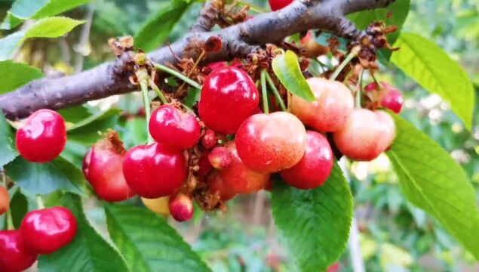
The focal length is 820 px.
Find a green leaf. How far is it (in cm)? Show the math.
Location: (435, 73)
Edge pixels: (399, 37), (472, 109)
Apparent span = √((472 - 399)² + (109 - 37)²) = 103 px
Actual span ≈ 4.1 cm
Depth = focal length · actual span / apparent span = 820 · 4.1 / 103 = 32.6 cm
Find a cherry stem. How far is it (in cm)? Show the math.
Location: (177, 75)
Edge pixels: (155, 63), (201, 87)
Apparent span = √((201 - 155)² + (87 - 63)²) = 52 px
Actual span ≈ 1.6 cm
Depth = focal length · actual span / apparent span = 820 · 1.6 / 52 = 25.2 cm
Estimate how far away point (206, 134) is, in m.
0.244
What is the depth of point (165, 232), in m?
0.297
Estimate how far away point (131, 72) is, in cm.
25.6
